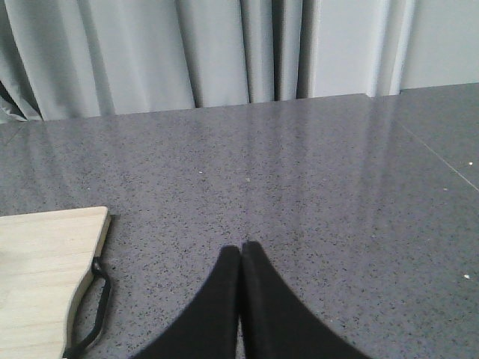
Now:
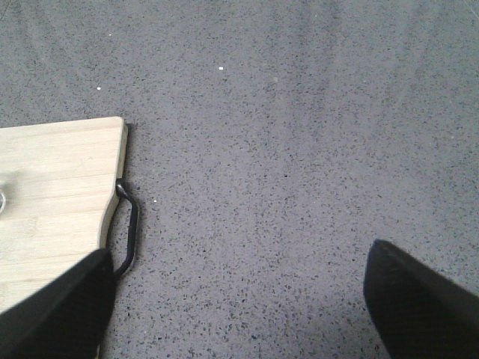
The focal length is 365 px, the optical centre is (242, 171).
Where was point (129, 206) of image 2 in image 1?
[103, 284]
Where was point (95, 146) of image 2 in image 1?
[78, 230]
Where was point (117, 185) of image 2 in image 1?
[94, 263]
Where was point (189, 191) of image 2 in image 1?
[163, 269]
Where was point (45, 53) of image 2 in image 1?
[44, 163]
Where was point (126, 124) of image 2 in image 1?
[109, 214]
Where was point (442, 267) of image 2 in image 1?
[410, 331]
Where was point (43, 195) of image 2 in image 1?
[19, 272]
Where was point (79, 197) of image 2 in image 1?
[55, 272]
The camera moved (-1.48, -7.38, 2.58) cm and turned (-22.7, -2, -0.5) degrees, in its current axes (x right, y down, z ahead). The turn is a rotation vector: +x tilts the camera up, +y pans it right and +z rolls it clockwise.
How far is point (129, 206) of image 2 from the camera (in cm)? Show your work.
Same point in image 1: (103, 284)
Lens distortion: small
Without the rotation = (103, 284) rotated by (22.7, 2, 0.5) degrees = (122, 134)
Shift in y = 134 - 206 = -72 px
Pixels from centre = 134 - 171 = -37 px
Depth = (focal length × move down - pixels from centre × move ahead) / shift = (365 × (-7.38) - (-37) × 2.58) / (-72) = (-2693.7 - (-95.46)) / (-72) = -2598.24 / (-72) = 36.1 cm
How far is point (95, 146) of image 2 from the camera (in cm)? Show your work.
Same point in image 1: (78, 230)
Lens distortion: small
Without the rotation = (78, 230) rotated by (22.7, 2, 0.5) degrees = (91, 82)
Shift in y = 82 - 146 = -64 px
Pixels from centre = 82 - 171 = -89 px
Depth = (focal length × move down - pixels from centre × move ahead) / shift = (365 × (-7.38) - (-89) × 2.58) / (-64) = (-2693.7 - (-229.62)) / (-64) = -2464.08 / (-64) = 38.5 cm
